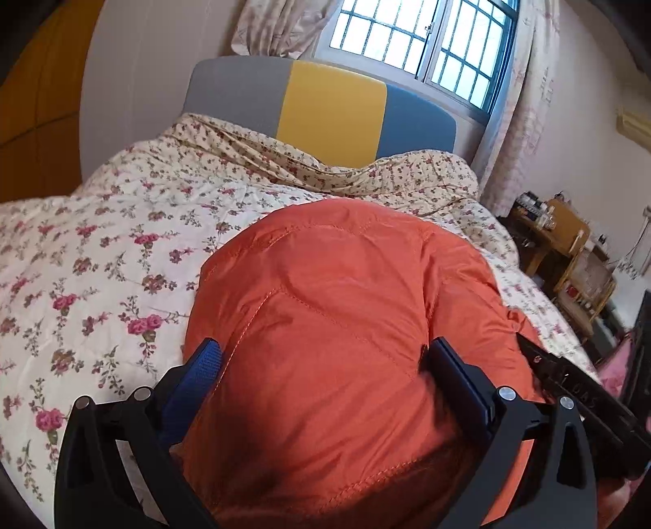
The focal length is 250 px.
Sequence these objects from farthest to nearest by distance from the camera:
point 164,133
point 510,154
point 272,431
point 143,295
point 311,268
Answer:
point 510,154
point 164,133
point 143,295
point 311,268
point 272,431

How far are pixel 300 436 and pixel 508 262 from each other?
863 millimetres

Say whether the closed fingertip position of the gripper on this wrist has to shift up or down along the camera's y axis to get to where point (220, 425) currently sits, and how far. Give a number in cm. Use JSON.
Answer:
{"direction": "down", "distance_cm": 2.7}

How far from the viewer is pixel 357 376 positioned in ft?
0.304

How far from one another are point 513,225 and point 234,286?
174.8cm

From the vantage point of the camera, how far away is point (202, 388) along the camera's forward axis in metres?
0.084

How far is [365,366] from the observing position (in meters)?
0.097

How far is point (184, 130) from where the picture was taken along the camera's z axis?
0.663 meters

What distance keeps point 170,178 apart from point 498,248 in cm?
98.7

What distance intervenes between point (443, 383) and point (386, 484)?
1.88 inches

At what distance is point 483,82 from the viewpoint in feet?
3.461

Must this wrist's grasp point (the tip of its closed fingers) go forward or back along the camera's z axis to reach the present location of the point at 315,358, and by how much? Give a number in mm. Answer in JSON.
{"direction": "back", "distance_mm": 34}

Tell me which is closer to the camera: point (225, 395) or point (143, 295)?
point (225, 395)

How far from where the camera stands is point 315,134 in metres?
0.783

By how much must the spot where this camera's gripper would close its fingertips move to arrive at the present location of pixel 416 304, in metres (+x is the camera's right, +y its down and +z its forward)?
(0.050, -0.017, 0.001)

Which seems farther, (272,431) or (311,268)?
(311,268)

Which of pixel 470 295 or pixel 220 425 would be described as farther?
pixel 470 295

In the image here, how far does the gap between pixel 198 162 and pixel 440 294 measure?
0.834 meters

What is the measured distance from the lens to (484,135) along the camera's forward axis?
104.5 centimetres

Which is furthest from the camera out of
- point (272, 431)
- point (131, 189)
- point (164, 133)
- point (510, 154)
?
point (510, 154)

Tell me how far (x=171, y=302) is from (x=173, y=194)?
14.66 inches

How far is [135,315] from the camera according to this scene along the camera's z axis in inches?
6.39

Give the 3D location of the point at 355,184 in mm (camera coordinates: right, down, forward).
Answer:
(98, -295, 814)

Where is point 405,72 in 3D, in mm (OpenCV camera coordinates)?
(411, -1035, 956)

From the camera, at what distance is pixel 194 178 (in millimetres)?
552

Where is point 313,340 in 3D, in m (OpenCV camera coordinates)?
(-0.005, 0.029, 0.103)

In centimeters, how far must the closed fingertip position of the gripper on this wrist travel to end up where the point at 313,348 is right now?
3.2
